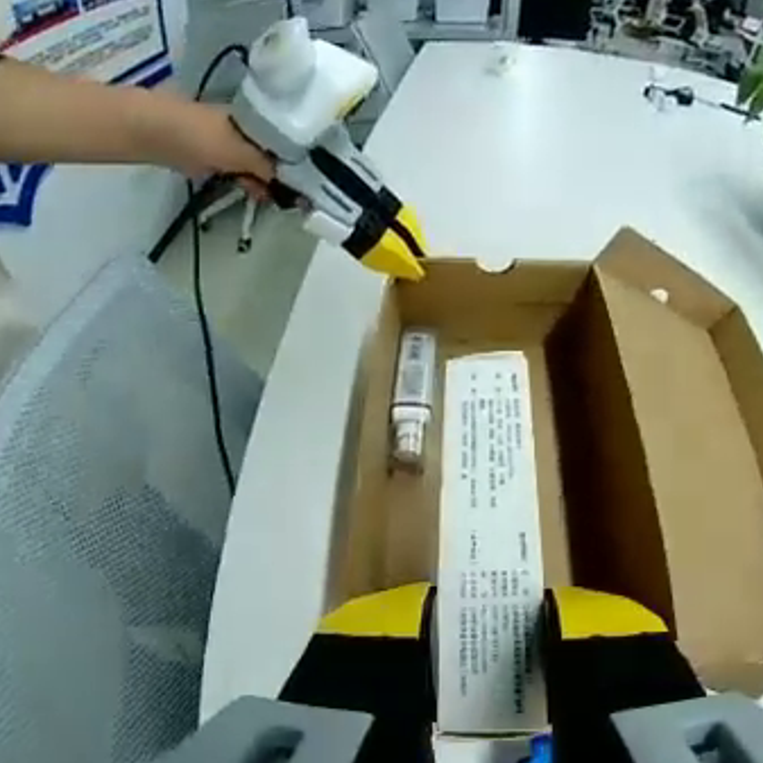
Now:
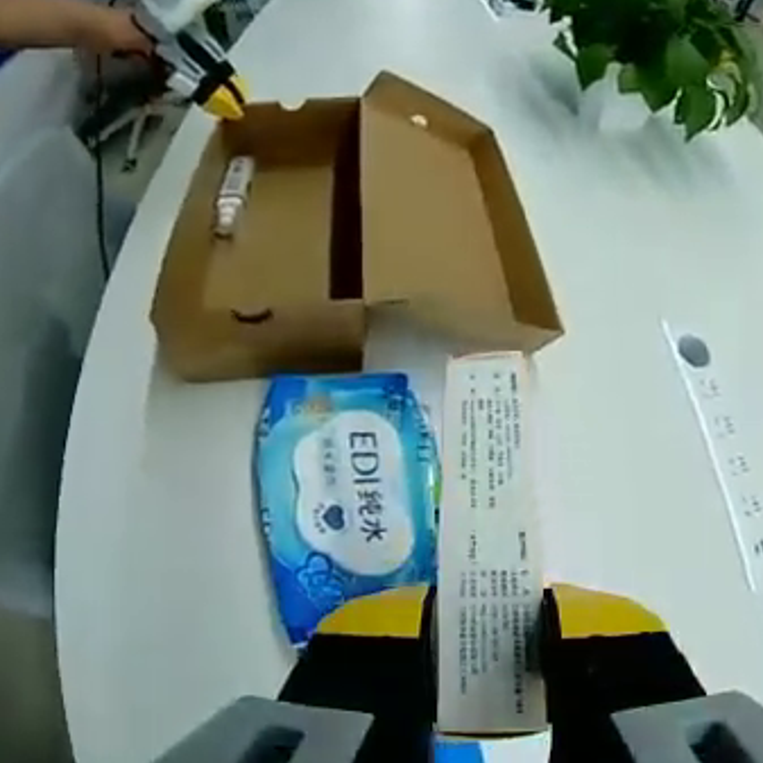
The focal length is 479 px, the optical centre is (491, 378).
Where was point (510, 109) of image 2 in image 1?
[718, 249]
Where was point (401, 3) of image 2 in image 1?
[553, 94]
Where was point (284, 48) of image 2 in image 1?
[429, 148]
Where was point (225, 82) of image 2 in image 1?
[392, 224]
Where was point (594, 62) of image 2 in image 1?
out of view
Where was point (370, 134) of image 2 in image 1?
[624, 336]
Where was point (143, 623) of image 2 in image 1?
out of view
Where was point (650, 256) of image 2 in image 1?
out of view
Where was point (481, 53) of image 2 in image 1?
[663, 166]
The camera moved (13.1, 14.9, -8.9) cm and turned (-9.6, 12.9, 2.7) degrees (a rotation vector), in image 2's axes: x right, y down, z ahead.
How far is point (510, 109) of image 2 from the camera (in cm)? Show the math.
In image 1: (718, 249)
Lens distortion: too large to triangulate
Depth by eye: about 64.9 cm
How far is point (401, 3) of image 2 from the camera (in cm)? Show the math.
In image 1: (553, 94)
Lens distortion: too large to triangulate
Depth by eye: about 89.5 cm
